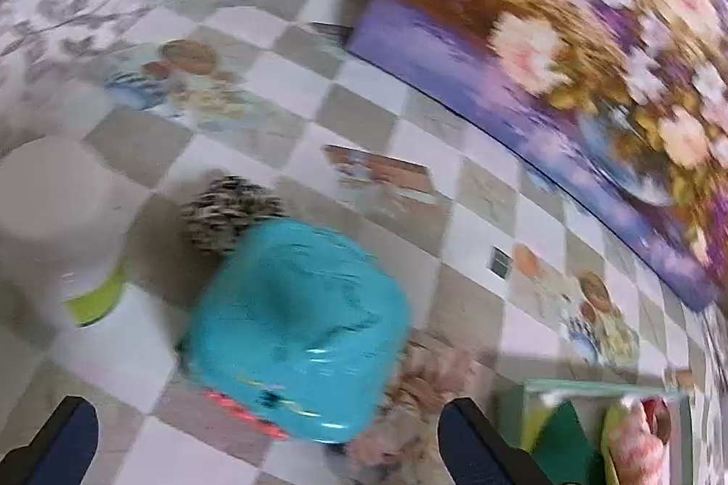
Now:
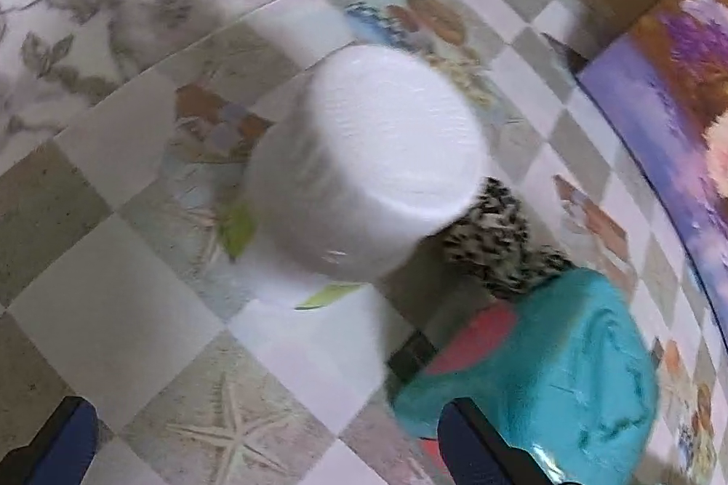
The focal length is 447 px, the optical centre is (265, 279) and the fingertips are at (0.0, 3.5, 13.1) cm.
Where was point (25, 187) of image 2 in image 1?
out of view
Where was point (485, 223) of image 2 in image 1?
[198, 218]
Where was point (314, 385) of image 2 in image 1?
[118, 379]
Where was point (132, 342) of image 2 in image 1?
out of view
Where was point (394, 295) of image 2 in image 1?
[168, 295]
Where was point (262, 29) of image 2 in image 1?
[40, 128]
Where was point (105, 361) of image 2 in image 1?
out of view
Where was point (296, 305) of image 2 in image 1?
[79, 323]
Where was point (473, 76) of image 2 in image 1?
[226, 95]
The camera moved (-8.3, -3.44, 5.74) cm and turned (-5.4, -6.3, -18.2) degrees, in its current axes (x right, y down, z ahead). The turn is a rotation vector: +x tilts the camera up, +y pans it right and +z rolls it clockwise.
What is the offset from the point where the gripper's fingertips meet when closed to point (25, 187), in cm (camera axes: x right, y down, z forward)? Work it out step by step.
Match in image 1: out of view, so can't triangulate
Estimated depth ~ 17.0 cm
Right of the camera ~ -10.3 cm
Down from the camera ~ -3.9 cm
From the fingertips = (right, down, depth) - fingertips = (-10.3, -3.9, 17.0) - (0.0, 3.5, 13.1) = (-10.3, -7.4, 3.9) cm
Between the fingers? no
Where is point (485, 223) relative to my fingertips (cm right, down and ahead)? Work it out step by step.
Match in image 1: (198, 218)
Lens distortion: too large to triangulate
Estimated depth ~ 16.5 cm
Right of the camera ~ 9.0 cm
Down from the camera ~ -2.3 cm
From the fingertips = (right, down, depth) - fingertips = (9.0, -2.3, 16.5) - (0.0, 3.5, 13.1) = (9.0, -5.8, 3.4) cm
Between the fingers? no
